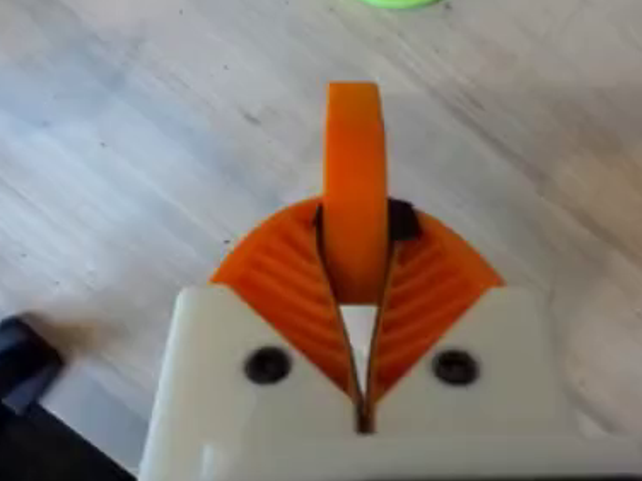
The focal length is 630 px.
[request] Compute the depth of the spot at (426,263) in camera coordinates. Report lengths in centimetres.
[reply] 18
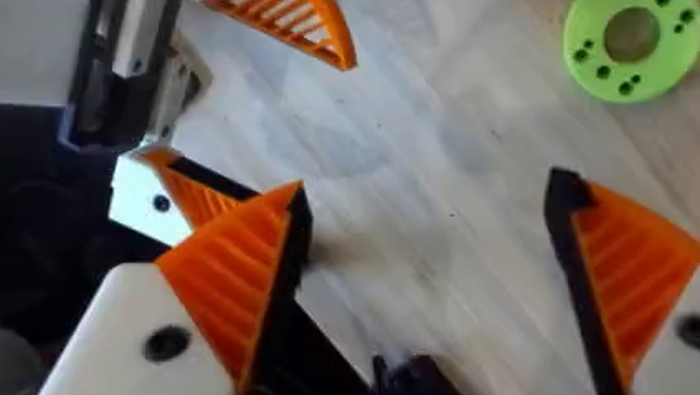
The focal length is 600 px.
[request] Compute the depth of the spot at (187,60) in camera coordinates. Report lengths in centimetres.
[reply] 52
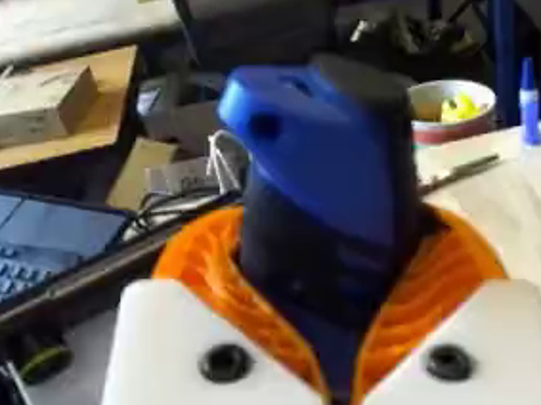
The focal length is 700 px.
[request] Compute the depth of the spot at (249,8) in camera coordinates. Report lengths in centimetres.
[reply] 190
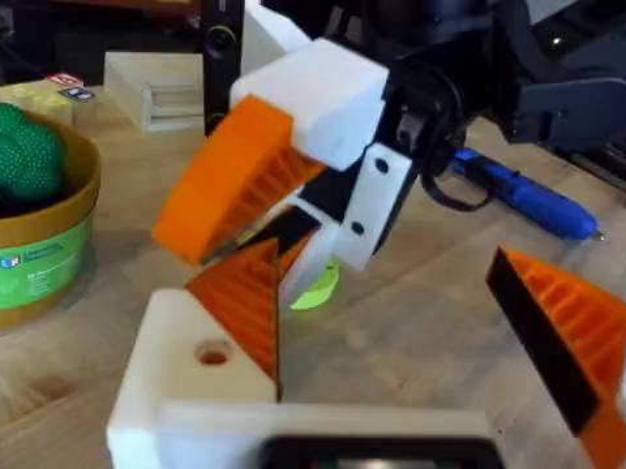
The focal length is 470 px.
[request] Compute the depth of the spot at (376,272) in camera coordinates. Report lengths in centimetres.
[reply] 47
